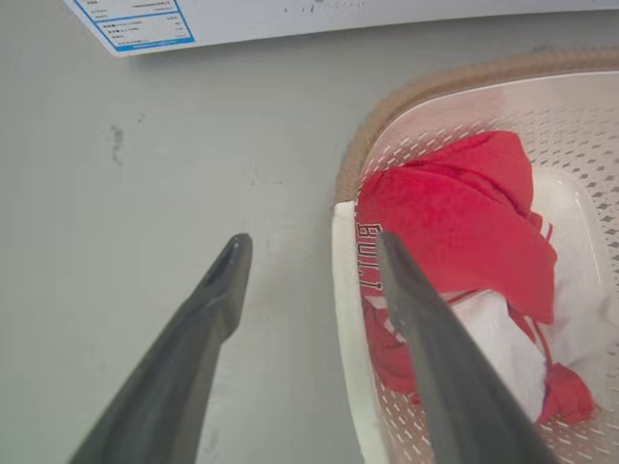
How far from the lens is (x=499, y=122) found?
223mm

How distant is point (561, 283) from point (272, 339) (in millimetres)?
265

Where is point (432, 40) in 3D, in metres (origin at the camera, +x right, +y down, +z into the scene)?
(0.135, -0.210, 0.331)

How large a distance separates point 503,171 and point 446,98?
0.07 m

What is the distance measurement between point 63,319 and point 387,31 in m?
0.45

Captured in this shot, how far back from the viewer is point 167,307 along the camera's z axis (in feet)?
1.01

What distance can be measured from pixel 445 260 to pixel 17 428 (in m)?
0.42

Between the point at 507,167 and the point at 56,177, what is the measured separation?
0.42m

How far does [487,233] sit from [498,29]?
277mm

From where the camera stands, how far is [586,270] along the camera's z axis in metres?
0.29

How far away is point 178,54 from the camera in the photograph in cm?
34.3

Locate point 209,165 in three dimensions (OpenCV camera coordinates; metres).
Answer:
(-0.102, -0.068, 0.327)

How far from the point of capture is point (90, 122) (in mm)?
340

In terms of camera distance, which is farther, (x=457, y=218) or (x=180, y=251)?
(x=180, y=251)

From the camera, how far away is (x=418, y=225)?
0.706 ft

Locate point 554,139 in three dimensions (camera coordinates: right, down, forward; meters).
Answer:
(0.205, -0.078, 0.250)

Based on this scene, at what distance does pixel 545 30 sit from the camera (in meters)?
0.33

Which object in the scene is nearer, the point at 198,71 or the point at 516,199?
the point at 516,199

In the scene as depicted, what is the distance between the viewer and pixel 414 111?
0.624ft

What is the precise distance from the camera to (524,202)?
0.709 ft
